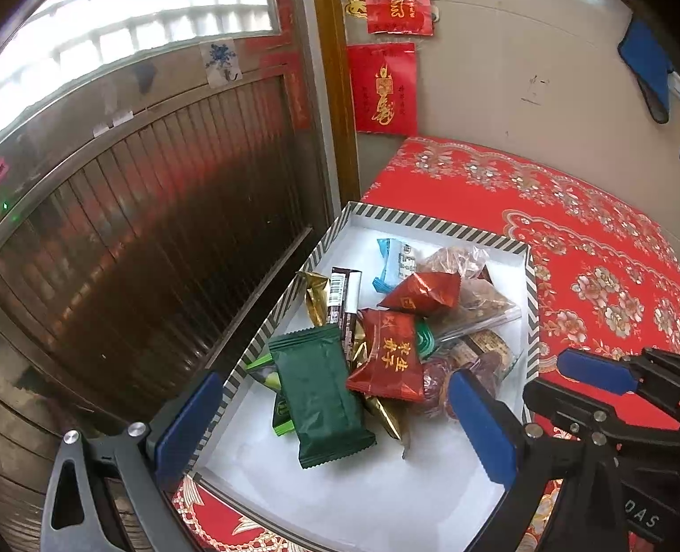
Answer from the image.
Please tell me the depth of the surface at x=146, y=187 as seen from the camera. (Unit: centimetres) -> Looks like 28.1 cm.
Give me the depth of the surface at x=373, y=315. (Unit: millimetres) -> Its depth is about 203 mm.
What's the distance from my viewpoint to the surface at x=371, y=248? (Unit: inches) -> I'd estimate 12.4 in.
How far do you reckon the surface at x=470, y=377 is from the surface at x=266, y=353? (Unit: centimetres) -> About 17.4 cm.
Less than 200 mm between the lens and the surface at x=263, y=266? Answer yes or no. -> No
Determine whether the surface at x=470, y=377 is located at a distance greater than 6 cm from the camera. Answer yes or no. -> Yes
